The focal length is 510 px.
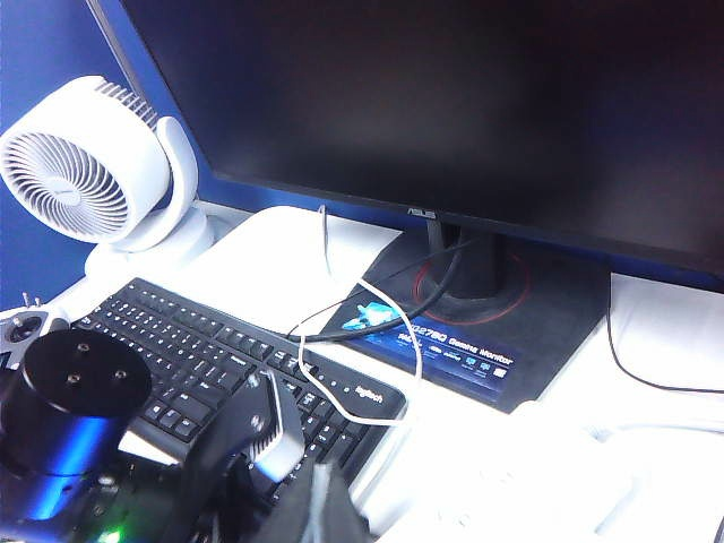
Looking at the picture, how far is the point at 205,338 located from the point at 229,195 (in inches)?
15.89

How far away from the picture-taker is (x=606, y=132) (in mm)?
307

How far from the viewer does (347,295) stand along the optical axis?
0.60 meters

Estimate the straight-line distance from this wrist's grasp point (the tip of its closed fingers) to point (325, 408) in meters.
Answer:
0.38

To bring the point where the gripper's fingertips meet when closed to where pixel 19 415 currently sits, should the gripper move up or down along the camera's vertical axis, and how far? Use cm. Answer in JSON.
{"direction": "down", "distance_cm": 2.8}

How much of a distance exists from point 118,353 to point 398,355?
288 mm

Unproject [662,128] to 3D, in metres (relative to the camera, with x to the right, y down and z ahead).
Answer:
(0.163, -0.078, 0.286)

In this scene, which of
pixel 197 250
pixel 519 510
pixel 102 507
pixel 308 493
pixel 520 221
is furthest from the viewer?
pixel 197 250

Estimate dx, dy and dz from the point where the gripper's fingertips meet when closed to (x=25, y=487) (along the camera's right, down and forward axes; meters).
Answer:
(-0.153, 0.065, 0.146)

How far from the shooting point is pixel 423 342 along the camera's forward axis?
1.687ft

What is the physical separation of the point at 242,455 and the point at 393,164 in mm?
257

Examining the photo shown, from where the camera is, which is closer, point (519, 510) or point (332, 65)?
point (519, 510)

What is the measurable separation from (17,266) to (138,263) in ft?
0.58

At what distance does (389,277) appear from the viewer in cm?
60.4

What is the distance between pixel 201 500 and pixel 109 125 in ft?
1.85

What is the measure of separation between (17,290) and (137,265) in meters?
0.18

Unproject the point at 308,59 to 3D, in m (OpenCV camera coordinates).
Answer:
(-0.047, -0.165, 0.405)

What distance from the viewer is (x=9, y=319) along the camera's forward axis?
2.375 feet

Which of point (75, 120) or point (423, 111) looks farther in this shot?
point (75, 120)

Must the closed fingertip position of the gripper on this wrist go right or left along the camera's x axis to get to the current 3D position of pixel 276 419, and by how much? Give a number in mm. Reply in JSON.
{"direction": "left", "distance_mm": 42}

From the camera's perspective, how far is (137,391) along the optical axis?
26.3 cm

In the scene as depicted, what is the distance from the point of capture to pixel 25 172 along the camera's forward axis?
70.1cm

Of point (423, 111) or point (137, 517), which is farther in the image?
point (423, 111)

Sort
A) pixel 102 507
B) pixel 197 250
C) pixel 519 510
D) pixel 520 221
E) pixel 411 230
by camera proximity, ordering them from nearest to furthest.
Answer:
pixel 102 507 < pixel 519 510 < pixel 520 221 < pixel 411 230 < pixel 197 250

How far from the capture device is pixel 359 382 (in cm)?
48.0

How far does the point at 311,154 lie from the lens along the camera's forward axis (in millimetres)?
489

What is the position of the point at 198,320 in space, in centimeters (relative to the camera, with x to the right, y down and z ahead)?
(-19.9, 6.0, 60.3)
